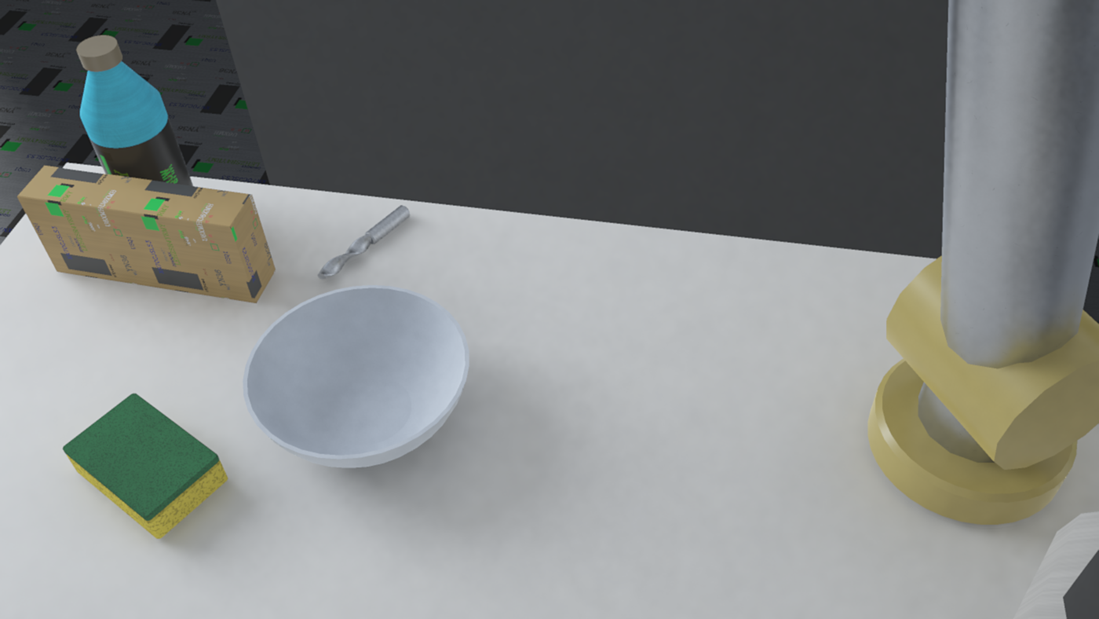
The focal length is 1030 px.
larger camera distance the spot at pixel (984, 491) or the bowl at (356, 375): bowl at (356, 375)
farther-by the spot at pixel (617, 407) vs the spot at pixel (1061, 139) (inches): 12.2
the box at (150, 232) camera depth (inches): 32.0
estimated depth of the bottle at (127, 118) (inches): 31.8
camera-to-spot at pixel (118, 454) distance (inches): 28.1
the spot at pixel (195, 348) z distance from camera (inches): 32.2
the spot at pixel (1008, 140) depth estimate (inches): 18.3
